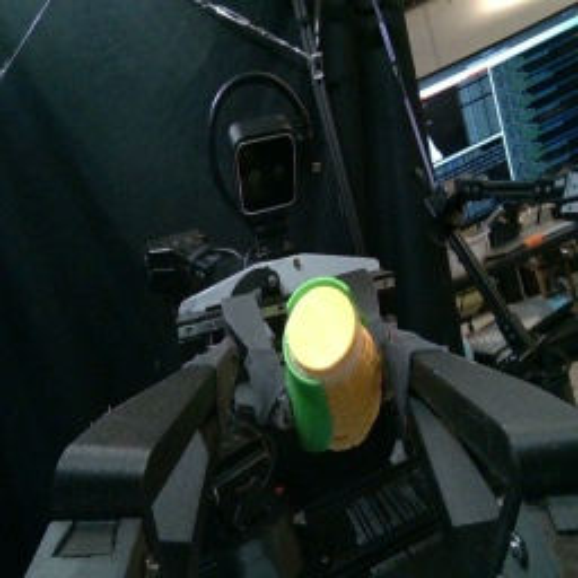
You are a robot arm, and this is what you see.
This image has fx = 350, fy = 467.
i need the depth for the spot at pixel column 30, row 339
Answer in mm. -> 639
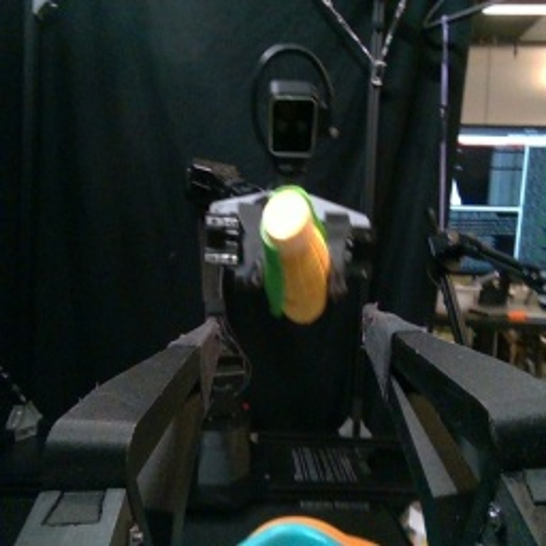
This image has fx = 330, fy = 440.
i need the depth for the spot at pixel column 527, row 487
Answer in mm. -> 68
